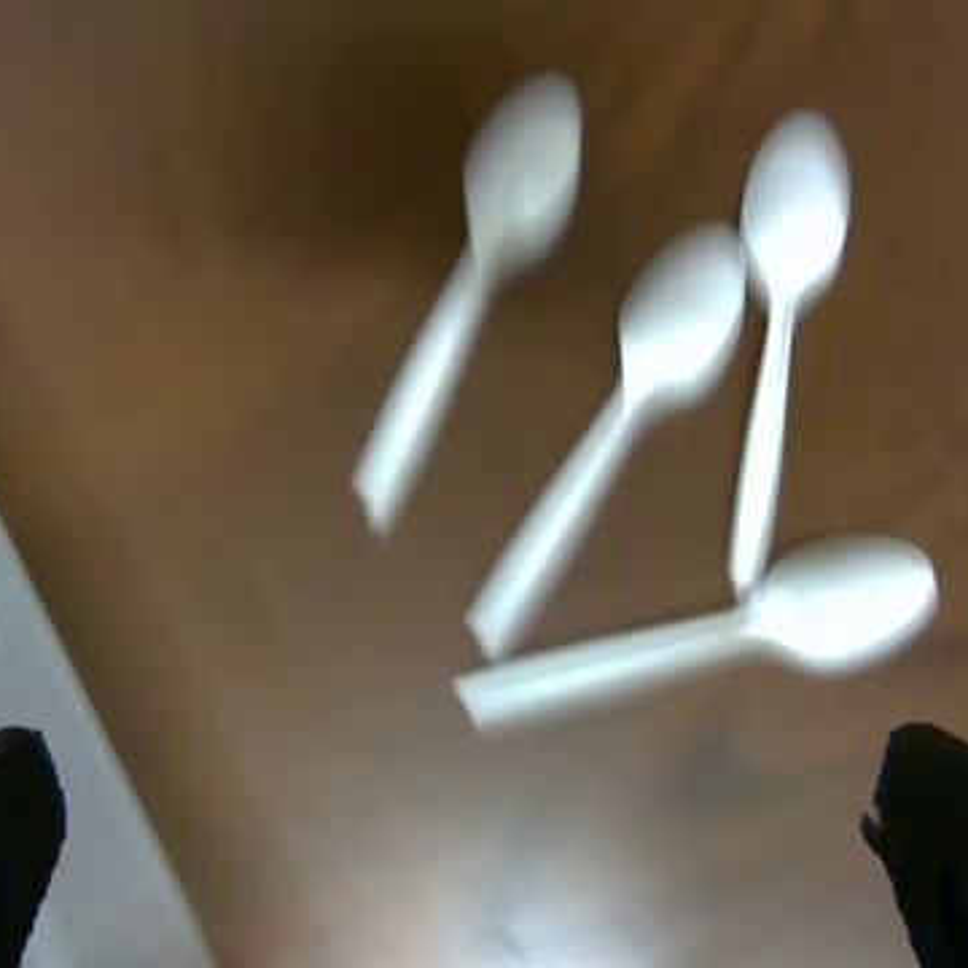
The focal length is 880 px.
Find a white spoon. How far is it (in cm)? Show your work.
Position in the image: (845, 603)
Endpoints: (516, 725), (931, 568)
Size in the image = sqrt((931 - 516)^2 + (725 - 568)^2) = 444 px
Actual size: about 15.4 cm
Depth = focal length * actual size / size in the image = 880 * 15.4 / 444 = 30.5 cm
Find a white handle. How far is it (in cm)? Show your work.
Position in the image: (401, 439)
Endpoints: (368, 515), (477, 269)
Size in the image = sqrt((477 - 368)^2 + (515 - 269)^2) = 269 px
Actual size: about 9.9 cm
Depth = focal length * actual size / size in the image = 880 * 9.9 / 269 = 32.4 cm
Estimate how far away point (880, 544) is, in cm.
30.3
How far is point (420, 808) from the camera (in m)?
0.31
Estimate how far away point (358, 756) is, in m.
0.32
